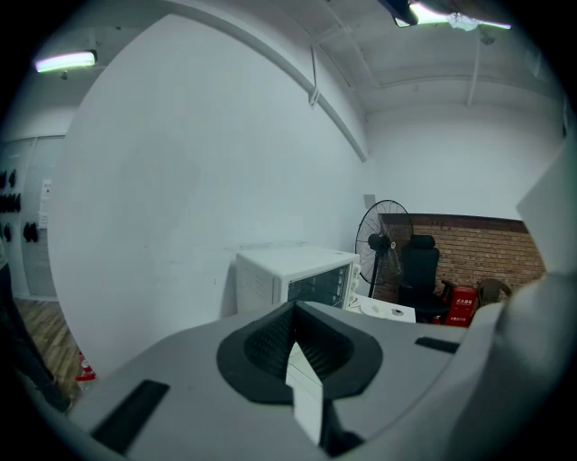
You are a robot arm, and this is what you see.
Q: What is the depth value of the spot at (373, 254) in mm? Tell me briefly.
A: 1202 mm.
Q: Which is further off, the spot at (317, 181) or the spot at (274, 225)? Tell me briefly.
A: Looks like the spot at (317, 181).
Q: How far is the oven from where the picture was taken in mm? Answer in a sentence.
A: The camera is 279 mm from the oven.
